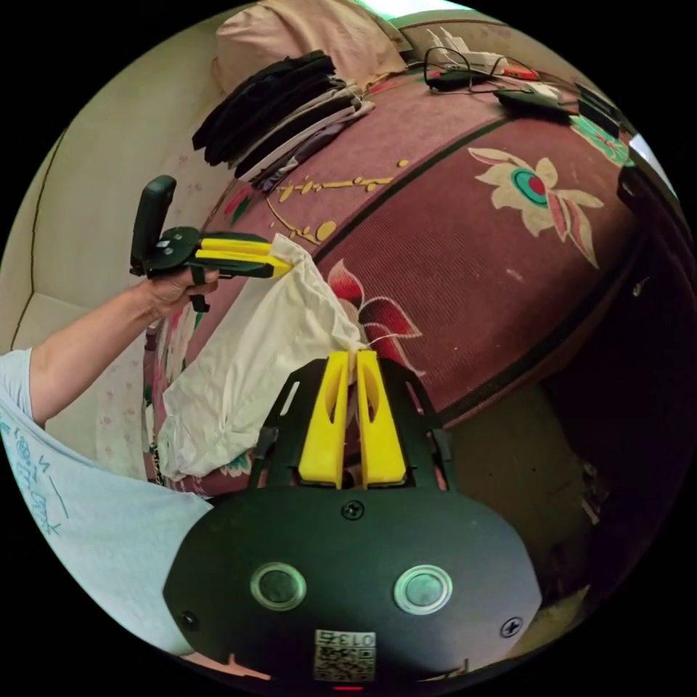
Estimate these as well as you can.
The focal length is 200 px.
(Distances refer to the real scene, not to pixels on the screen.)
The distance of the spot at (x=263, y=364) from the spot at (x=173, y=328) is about 1446 mm.
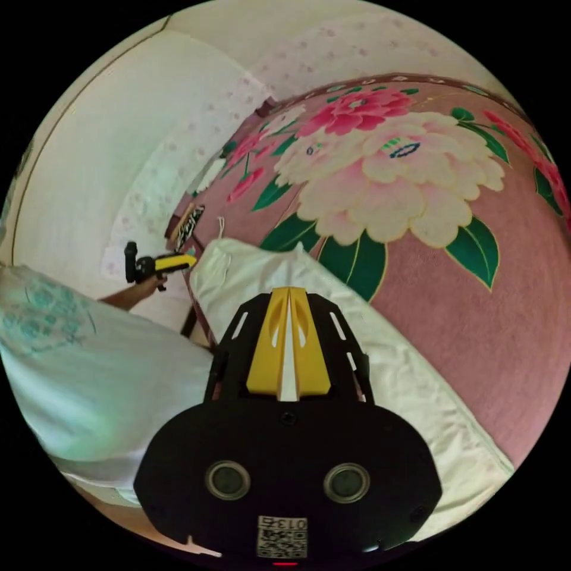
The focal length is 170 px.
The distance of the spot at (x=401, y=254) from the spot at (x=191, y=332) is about 2956 mm.
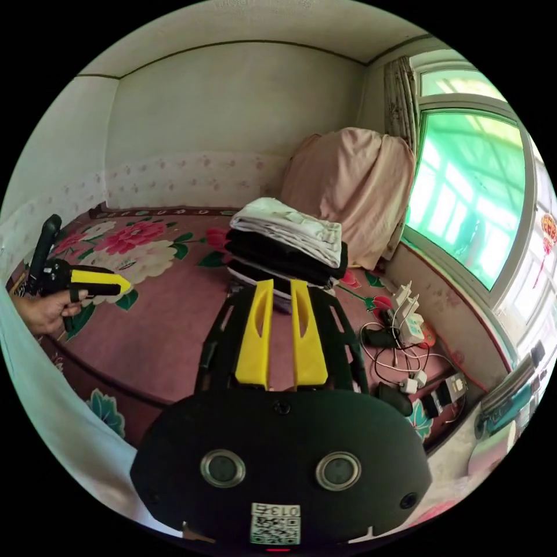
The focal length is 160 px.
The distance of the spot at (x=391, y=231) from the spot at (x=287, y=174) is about 1158 mm.
